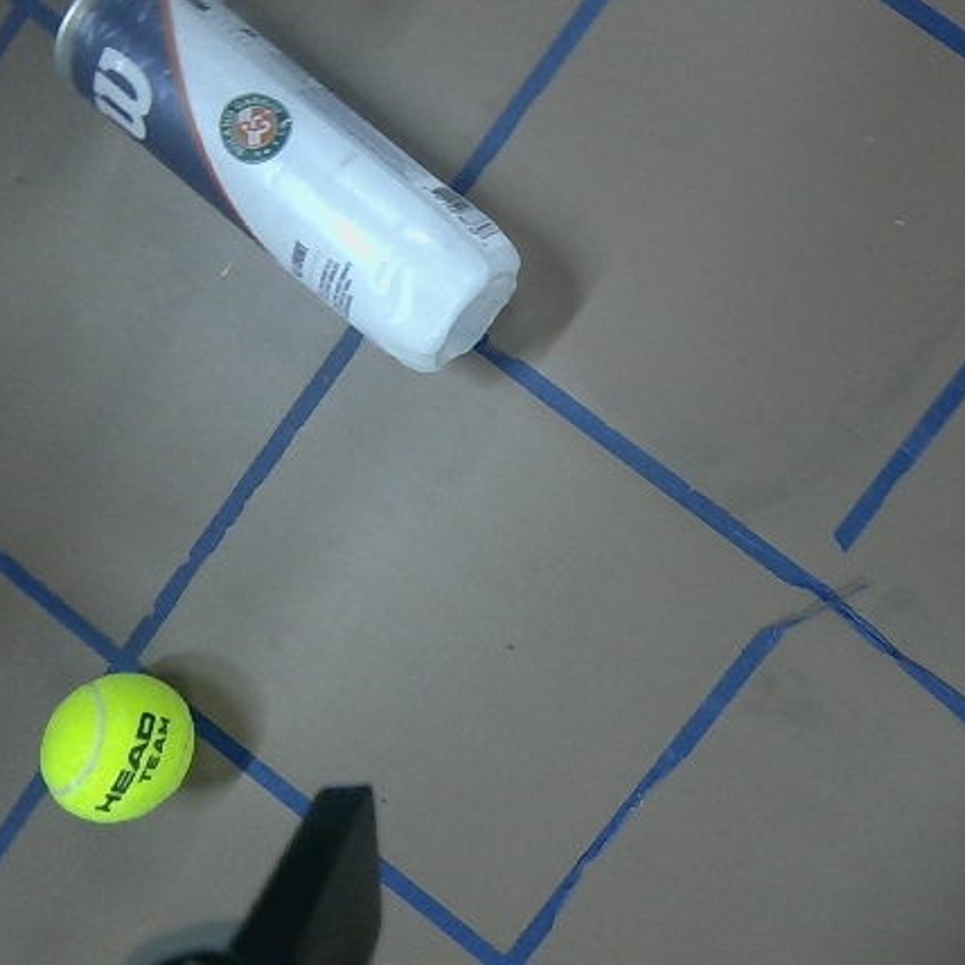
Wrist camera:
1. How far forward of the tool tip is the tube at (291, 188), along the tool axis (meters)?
~0.284 meters.
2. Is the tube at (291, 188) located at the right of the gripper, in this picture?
Nope.
